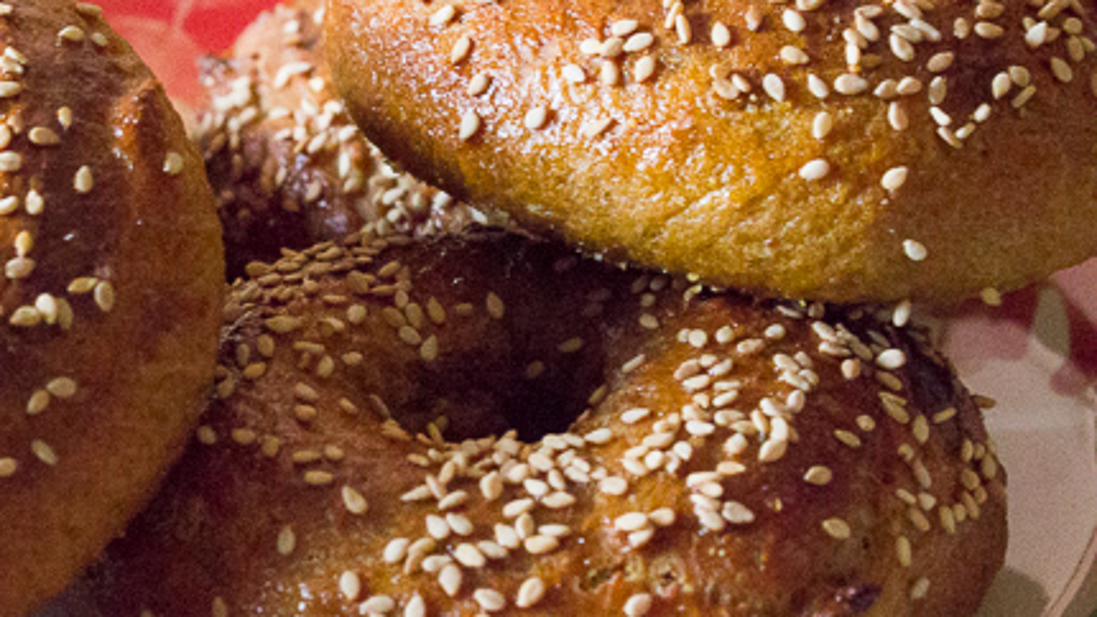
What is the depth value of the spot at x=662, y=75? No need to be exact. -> ~28 centimeters
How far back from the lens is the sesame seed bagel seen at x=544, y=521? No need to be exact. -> ~27 centimeters
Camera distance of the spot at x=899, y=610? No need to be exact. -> ~27 centimeters
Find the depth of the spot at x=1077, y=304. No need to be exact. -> ~35 centimeters
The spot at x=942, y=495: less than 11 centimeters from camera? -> Nope
